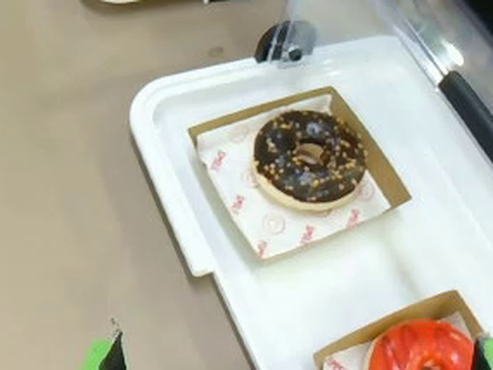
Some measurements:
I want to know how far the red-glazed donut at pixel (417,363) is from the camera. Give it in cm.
41.8 centimetres

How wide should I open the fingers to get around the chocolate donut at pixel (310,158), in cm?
9.1 centimetres

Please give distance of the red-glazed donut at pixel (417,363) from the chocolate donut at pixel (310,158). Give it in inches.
7.3 inches

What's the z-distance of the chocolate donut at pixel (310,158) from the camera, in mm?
506 millimetres

